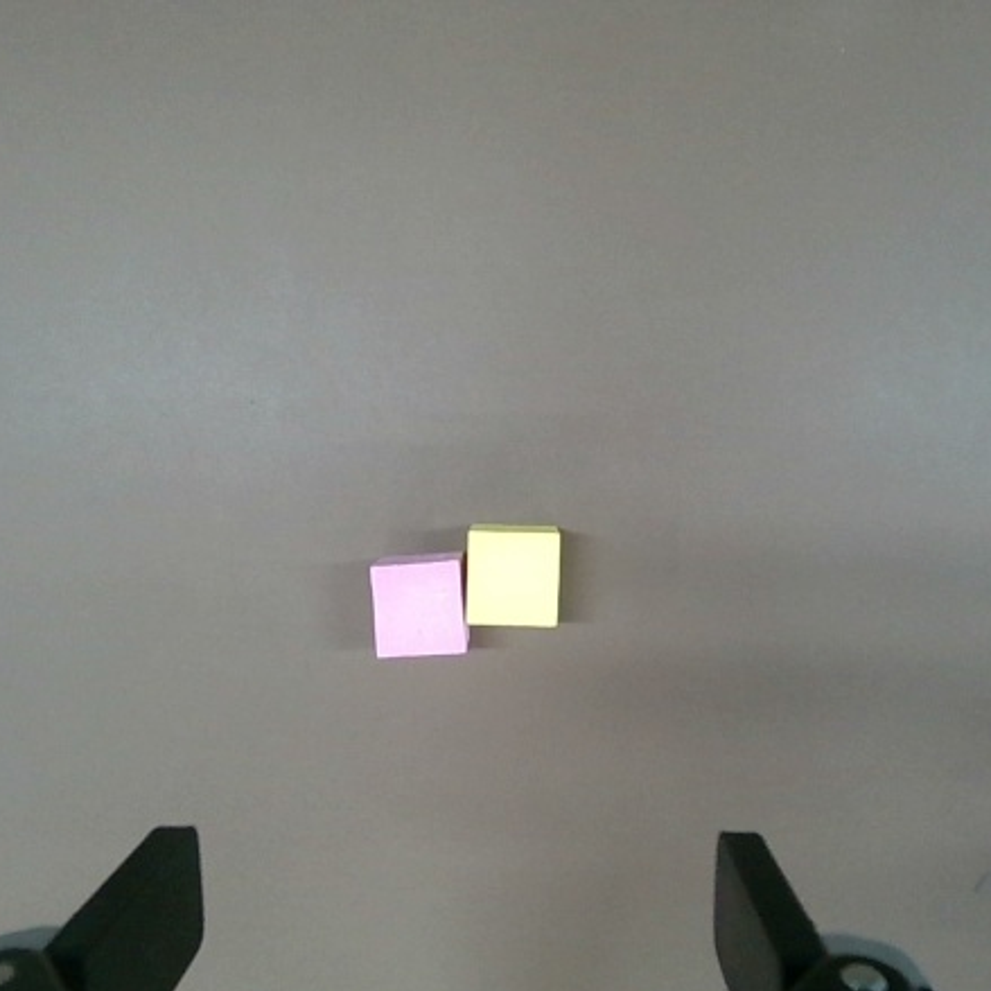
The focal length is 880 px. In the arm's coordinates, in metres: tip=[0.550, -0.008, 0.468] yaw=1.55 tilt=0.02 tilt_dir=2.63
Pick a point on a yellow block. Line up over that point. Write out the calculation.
Yellow block: pixel (513, 563)
Going straight down, the gripper lands at: (493, 599)
Gap right in the picture: about 0.014 m
Gap up in the picture: about 0.023 m
Picture right, in the arm's axes = (cos(yaw), sin(yaw)) = (cos(1.55), sin(1.55)) = (0.021, 1.000)
Picture up, in the arm's axes = (-sin(yaw), cos(yaw)) = (-1.000, 0.021)
Move = gap right * picture right + gap up * picture up = 0.014 * (0.021, 1.000) + 0.023 * (-1.000, 0.021) = (-0.023, 0.014) m
Target = tip + move = (0.550, -0.008) + (-0.023, 0.014) = (0.527, 0.006) m
Length of the move = sqrt((-0.023)^2 + 0.014^2) = 0.027 m
Lined up before the move (within 0.02 m)? 0.027 >= 0.02, so no
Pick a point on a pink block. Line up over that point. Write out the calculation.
Pink block: pixel (418, 592)
Going straight down, the gripper lands at: (493, 599)
Gap right in the picture: about -0.049 m
Gap up in the picture: about 0.005 m
Picture right, in the arm's axes = (cos(yaw), sin(yaw)) = (cos(1.55), sin(1.55)) = (0.021, 1.000)
Picture up, in the arm's axes = (-sin(yaw), cos(yaw)) = (-1.000, 0.021)
Move = gap right * picture right + gap up * picture up = -0.049 * (0.021, 1.000) + 0.005 * (-1.000, 0.021) = (-0.006, -0.049) m
Target = tip + move = (0.550, -0.008) + (-0.006, -0.049) = (0.544, -0.057) m
Length of the move = sqrt((-0.006)^2 + (-0.049)^2) = 0.049 m
Lined up before the move (within 0.02 m)? 0.049 >= 0.02, so no
